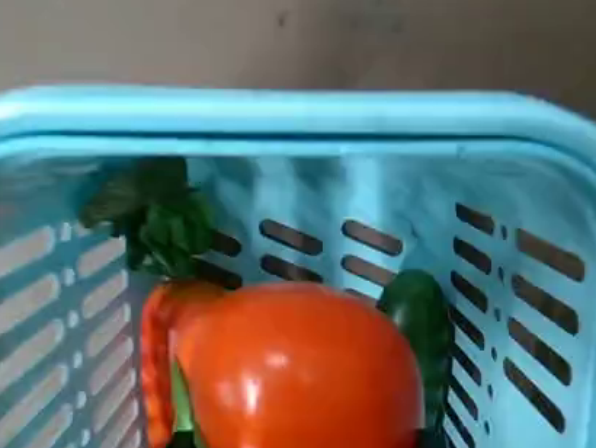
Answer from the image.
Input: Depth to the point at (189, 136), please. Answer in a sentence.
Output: From where the picture was taken, the point at (189, 136) is about 12.8 centimeters away.
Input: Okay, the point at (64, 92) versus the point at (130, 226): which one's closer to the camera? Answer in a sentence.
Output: Between the point at (64, 92) and the point at (130, 226), the one that comes first in depth is the point at (64, 92).
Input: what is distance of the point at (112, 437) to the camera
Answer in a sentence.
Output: Judging by eye, the point at (112, 437) is 24.9 centimeters from the camera.
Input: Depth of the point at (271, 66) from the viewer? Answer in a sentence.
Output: Seen from the camera, the point at (271, 66) lies at a depth of 27.1 centimeters.
